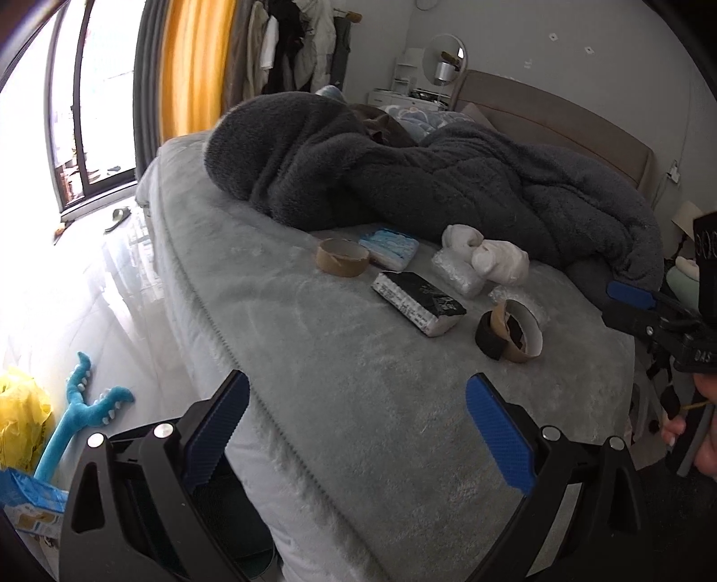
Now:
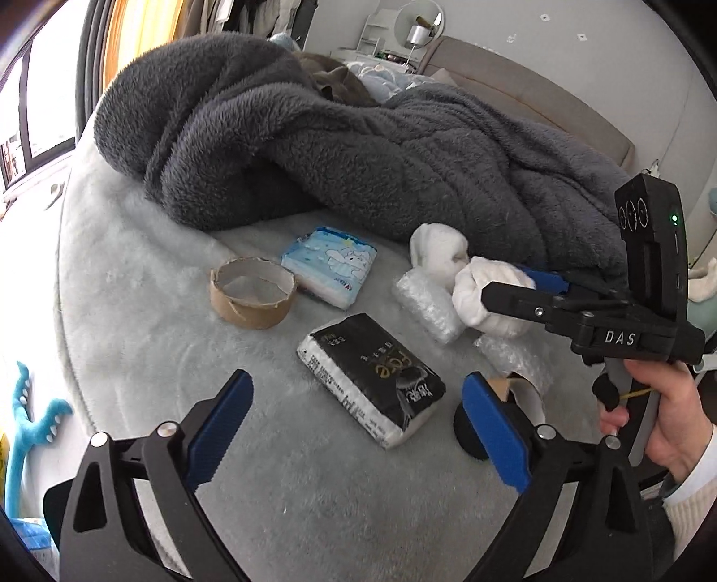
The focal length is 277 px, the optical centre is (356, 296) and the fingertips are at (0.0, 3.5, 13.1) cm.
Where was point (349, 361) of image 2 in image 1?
[405, 285]
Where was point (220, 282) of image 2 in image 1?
[324, 247]
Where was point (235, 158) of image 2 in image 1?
[325, 180]
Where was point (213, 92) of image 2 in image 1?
[303, 137]
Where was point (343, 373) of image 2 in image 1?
[401, 289]
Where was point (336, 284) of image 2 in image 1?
[394, 255]
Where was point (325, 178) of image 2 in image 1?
[383, 194]
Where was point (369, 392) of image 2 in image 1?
[416, 299]
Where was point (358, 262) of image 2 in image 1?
[407, 246]
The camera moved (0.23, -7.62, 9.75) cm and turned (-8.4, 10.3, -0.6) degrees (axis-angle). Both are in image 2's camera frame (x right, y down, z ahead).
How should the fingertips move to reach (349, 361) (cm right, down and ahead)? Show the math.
Same point in image 1: (405, 285)
Lens distortion: small
Without the rotation = (405, 285) rotated by (8.4, -10.3, 0.6) degrees = (355, 244)
Parallax in y = 244 − 361 = -117 px
Pixels from centre = 244 − 296 = -52 px
Depth = (focal length × move down − pixels from centre × move ahead) ÷ parallax = (277 × (-7.62) − (-52) × 9.75) ÷ (-117) = (-2110.74 − (-507)) ÷ (-117) = -1603.74 ÷ (-117) = 13.7 cm
Right of the camera = (x − centre x) × depth ÷ focal length = (349 − 356) × 13.7 ÷ 277 = -0.3 cm
Down from the camera = (y − centre y) × depth ÷ focal length = (361 − 296) × 13.7 ÷ 277 = 3.2 cm
From the fingertips = (right, down, depth) − fingertips = (-0.3, 3.2, 13.7) − (0.0, 3.5, 13.1) = (-0.3, -0.3, 0.6) cm
Would closing now pinch that exact spot? maybe
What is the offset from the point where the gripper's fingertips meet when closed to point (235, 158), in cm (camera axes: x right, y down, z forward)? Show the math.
Same point in image 1: (325, 180)
Lens distortion: too large to triangulate
Estimated depth ≈ 16.1 cm
Right of the camera ≈ -8.4 cm
Down from the camera ≈ -9.6 cm
From the fingertips = (right, down, depth) − fingertips = (-8.4, -9.6, 16.1) − (0.0, 3.5, 13.1) = (-8.4, -13.1, 3.0) cm
Would closing now pinch that exact spot? no
